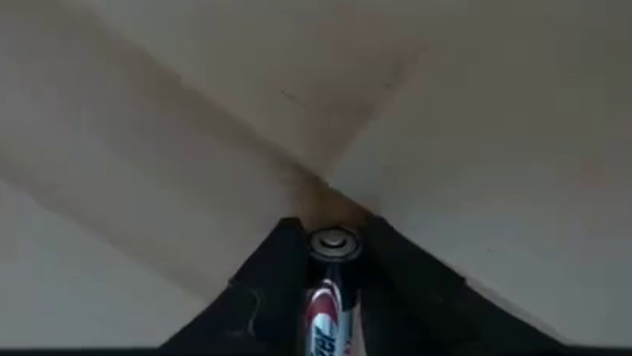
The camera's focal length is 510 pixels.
**Question:** What's the distance between the gripper's fingertips and the silver battery near (325, 323), in centimeters?
**Answer:** 1.9

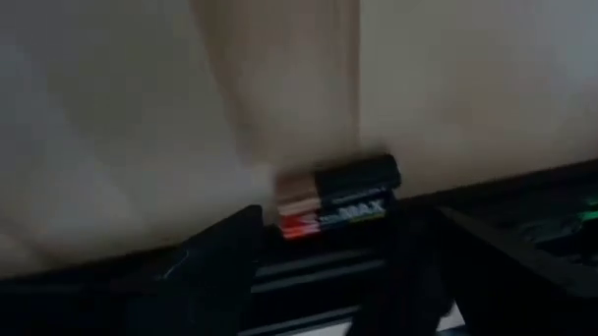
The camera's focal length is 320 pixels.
**Question:** What's the distance between the gripper's fingertips and the black-and-copper battery near (338, 196), in centimeters?
**Answer:** 1.7

